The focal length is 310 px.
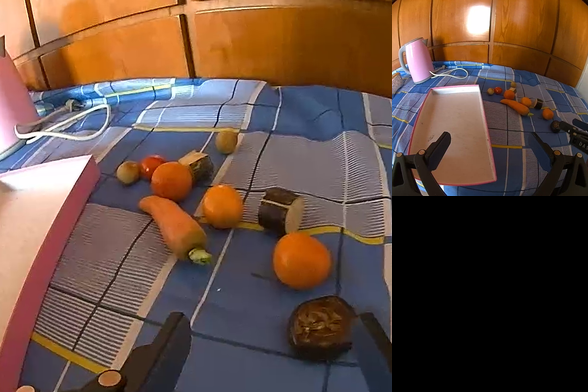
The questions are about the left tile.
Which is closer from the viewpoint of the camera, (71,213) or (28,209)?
(71,213)

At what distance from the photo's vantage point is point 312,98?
403 mm

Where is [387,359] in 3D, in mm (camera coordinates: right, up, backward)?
(53, -46, -67)

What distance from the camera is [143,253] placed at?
0.26m

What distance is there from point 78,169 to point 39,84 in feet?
1.52

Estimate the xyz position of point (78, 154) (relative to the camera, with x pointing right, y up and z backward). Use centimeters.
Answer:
(-17.6, 6.4, -43.6)

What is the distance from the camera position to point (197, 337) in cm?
18.8

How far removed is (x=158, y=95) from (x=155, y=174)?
1.022 feet

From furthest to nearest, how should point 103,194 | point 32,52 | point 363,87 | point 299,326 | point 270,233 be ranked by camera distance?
1. point 32,52
2. point 363,87
3. point 103,194
4. point 270,233
5. point 299,326

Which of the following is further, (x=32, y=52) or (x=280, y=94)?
(x=32, y=52)

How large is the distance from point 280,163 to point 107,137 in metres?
0.26

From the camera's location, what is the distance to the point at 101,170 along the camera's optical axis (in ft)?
1.25

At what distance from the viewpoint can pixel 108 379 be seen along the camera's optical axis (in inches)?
2.85

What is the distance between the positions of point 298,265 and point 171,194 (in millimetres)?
145

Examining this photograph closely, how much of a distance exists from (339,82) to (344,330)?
0.42m

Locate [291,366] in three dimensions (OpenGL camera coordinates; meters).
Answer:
(0.053, -0.101, -0.158)

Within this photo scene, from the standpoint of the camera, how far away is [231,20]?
44.8cm

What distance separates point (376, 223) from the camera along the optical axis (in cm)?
22.2

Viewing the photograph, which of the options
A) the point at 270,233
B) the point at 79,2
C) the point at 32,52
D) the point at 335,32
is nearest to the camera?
the point at 270,233

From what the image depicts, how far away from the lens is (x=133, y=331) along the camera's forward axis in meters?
0.20

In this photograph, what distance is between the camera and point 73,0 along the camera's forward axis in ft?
1.65

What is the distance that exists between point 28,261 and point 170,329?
243 millimetres

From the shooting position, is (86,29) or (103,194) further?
(86,29)
